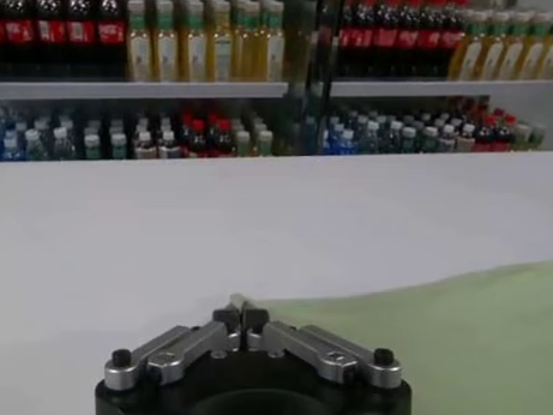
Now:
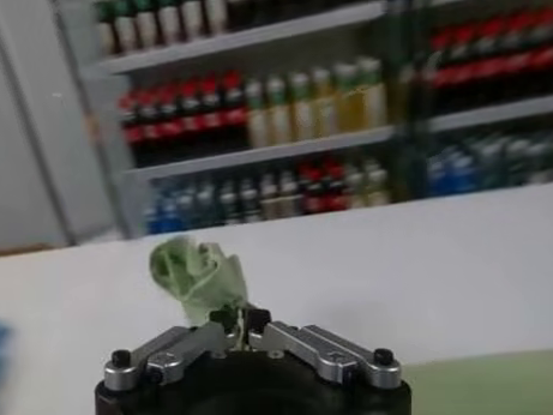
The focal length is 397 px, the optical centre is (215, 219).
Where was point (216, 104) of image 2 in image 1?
[85, 12]
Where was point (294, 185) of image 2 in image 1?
[174, 135]
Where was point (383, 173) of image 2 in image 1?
[271, 135]
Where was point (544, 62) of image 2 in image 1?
[432, 45]
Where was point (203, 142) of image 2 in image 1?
[61, 60]
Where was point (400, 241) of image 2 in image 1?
[352, 208]
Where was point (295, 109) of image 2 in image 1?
[185, 40]
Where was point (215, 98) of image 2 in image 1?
[83, 4]
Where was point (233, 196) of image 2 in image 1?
[98, 138]
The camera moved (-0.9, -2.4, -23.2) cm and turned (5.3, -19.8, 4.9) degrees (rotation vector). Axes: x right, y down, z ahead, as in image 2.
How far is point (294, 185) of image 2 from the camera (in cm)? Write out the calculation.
Same point in image 1: (174, 135)
Lens distortion: small
With the camera's turn undone = (174, 135) rotated by (-5.3, 19.8, -4.9) degrees = (307, 170)
Shift in y = 170 - 185 = -15 px
Pixels from centre = 170 - 219 = -49 px
Depth = (focal length × move down - pixels from centre × move ahead) / shift = (397 × (-2.4) - (-49) × (-23.2)) / (-15) = (-952.8 - 1136.8) / (-15) = -2089.6 / (-15) = 139.3 cm
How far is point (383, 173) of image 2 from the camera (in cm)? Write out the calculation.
Same point in image 1: (271, 135)
Lens distortion: small
With the camera's turn undone = (271, 135) rotated by (-5.3, 19.8, -4.9) degrees = (415, 155)
Shift in x = 415 - 383 = 32 px
Pixels from centre = 415 - 215 = 200 px
Depth = (focal length × move right - pixels from centre × move ahead) / shift = (397 × (-0.9) - 200 × (-23.2)) / 32 = (-357.3 - (-4640)) / 32 = 4282.7 / 32 = 133.8 cm
